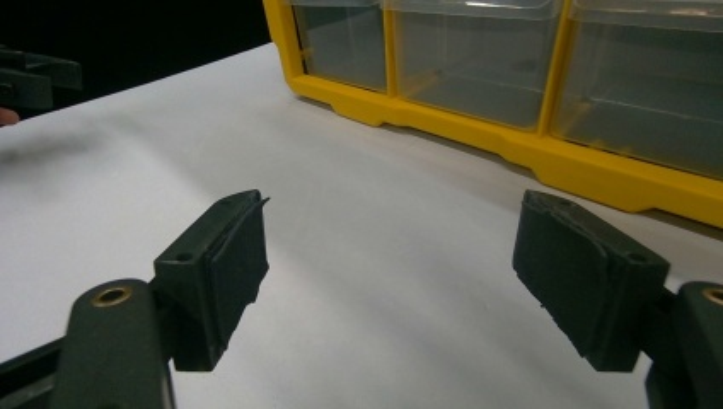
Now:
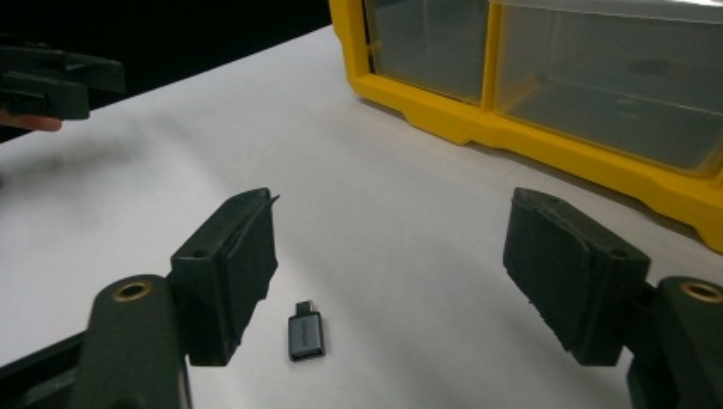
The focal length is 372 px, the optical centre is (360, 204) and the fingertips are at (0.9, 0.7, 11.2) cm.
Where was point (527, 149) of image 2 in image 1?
[423, 124]
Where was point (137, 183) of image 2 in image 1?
[94, 167]
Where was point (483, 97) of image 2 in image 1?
[388, 86]
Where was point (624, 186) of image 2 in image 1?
[487, 144]
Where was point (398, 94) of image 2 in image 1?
[326, 89]
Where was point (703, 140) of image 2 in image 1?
[537, 109]
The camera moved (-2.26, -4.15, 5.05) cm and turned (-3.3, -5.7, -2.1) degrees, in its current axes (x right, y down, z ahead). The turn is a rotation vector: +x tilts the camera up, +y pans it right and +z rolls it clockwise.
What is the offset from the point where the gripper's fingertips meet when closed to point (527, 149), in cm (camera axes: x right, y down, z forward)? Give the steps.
Match in image 1: (423, 124)
Lens distortion: small
Corrected for the turn = (423, 124) rotated by (3.3, 5.7, 2.1) degrees = (466, 102)
Disparity in x = 466 - 527 = -61 px
Pixels from centre = 466 - 360 = 106 px
Depth = (focal length * move right - pixels from centre * move ahead) / disparity = (372 * (-2.26) - 106 * 5.05) / (-61) = (-840.72 - 535.3) / (-61) = -1376.02 / (-61) = 22.6 cm
Right of the camera = (x - centre x) * depth / focal length = (527 - 360) * 22.6 / 372 = 10.1 cm
Down from the camera = (y - centre y) * depth / focal length = (149 - 204) * 22.6 / 372 = -3.3 cm
From the fingertips = (right, down, depth) - fingertips = (10.1, -3.3, 22.6) - (0.9, 0.7, 11.2) = (9.2, -4.0, 11.4) cm
Between the fingers? no
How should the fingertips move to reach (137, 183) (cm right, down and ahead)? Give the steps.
Match in image 1: (94, 167)
Lens distortion: small
Corrected for the turn = (94, 167) rotated by (3.3, 5.7, 2.1) degrees = (146, 140)
Disparity in y = 140 - 183 = -43 px
Pixels from centre = 140 - 204 = -64 px
Depth = (focal length * move down - pixels from centre * move ahead) / disparity = (372 * (-4.15) - (-64) * 5.05) / (-43) = (-1543.8 - (-323.2)) / (-43) = -1220.6 / (-43) = 28.4 cm
Right of the camera ~ -17.2 cm
Down from the camera ~ -1.6 cm
From the fingertips = (right, down, depth) - fingertips = (-17.2, -1.6, 28.4) - (0.9, 0.7, 11.2) = (-18.1, -2.3, 17.2) cm
Between the fingers? no
